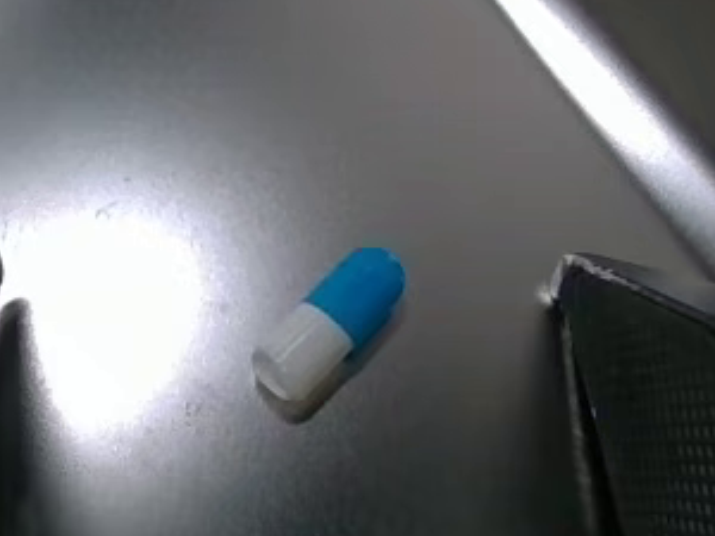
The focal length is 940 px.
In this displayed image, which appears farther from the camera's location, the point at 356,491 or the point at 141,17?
the point at 141,17

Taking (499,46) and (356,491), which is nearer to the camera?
(356,491)

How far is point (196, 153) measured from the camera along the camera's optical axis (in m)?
0.114

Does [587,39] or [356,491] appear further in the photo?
[587,39]

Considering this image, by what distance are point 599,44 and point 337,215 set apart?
0.131 feet

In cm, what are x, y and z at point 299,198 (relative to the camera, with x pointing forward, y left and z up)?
(11.3, 0.7, 0.8)

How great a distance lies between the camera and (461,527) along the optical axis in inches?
3.92

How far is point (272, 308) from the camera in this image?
0.351ft

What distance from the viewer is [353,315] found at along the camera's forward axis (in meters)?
0.102

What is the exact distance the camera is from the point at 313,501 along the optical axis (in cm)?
9.9

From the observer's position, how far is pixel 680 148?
0.380ft

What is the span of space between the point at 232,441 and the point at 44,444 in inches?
0.80

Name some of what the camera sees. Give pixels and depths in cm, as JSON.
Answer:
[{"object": "blue-white capsule", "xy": [330, 325], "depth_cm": 10.1}]

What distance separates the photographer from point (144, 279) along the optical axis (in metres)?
0.107

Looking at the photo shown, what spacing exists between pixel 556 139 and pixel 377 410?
4.2 centimetres

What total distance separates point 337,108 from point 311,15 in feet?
0.051

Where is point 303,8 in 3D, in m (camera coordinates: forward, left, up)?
(0.125, 0.007, 0.035)

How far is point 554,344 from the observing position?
109 millimetres
